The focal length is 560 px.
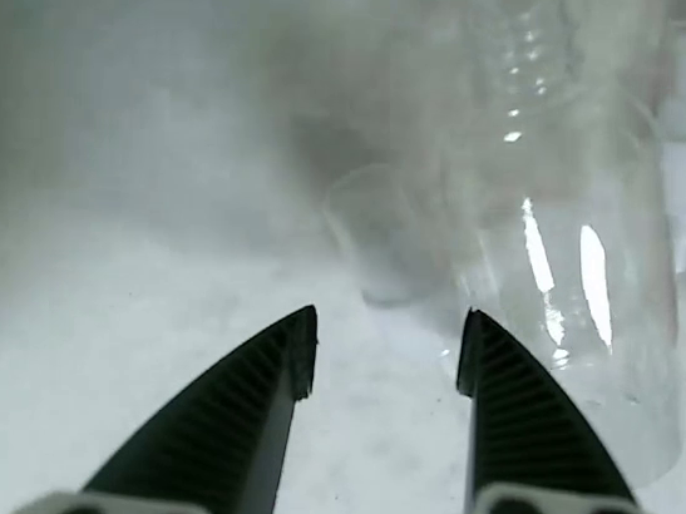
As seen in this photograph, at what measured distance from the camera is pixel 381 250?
14.9cm

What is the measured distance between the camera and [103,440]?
15.4 centimetres

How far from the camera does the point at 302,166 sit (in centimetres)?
13.5

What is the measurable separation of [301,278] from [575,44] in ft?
0.289

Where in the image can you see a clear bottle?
[576, 257]

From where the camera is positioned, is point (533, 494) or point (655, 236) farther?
point (655, 236)

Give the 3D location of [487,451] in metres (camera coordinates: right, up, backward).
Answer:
(0.023, -0.031, -0.089)

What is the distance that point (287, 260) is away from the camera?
144 mm

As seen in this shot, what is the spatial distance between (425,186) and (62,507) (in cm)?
10.3

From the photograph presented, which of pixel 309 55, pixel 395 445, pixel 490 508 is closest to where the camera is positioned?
pixel 490 508

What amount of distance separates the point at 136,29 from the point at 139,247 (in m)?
0.048

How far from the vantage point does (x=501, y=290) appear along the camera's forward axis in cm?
16.1

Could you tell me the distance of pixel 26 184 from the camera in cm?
12.4

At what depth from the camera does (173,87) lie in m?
0.122

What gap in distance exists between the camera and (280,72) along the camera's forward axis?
125 mm

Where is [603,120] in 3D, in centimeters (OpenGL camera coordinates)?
(6.7, 3.5, -14.5)

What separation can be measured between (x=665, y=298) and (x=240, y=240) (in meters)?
0.130

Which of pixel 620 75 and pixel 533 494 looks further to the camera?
pixel 620 75
